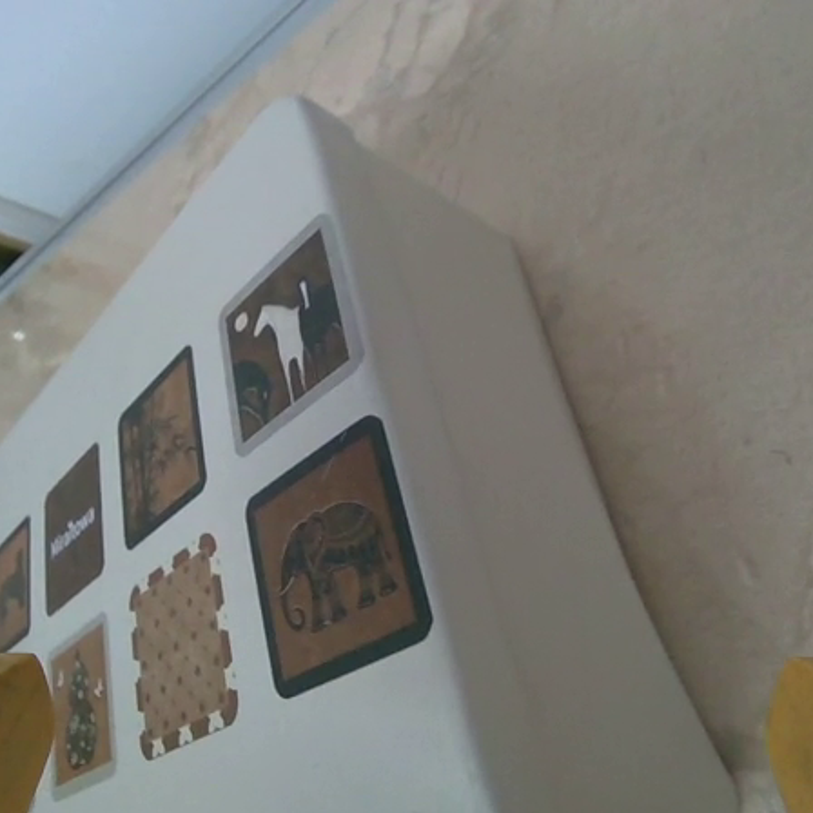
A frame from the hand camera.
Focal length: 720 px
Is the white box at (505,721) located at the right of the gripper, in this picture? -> Yep
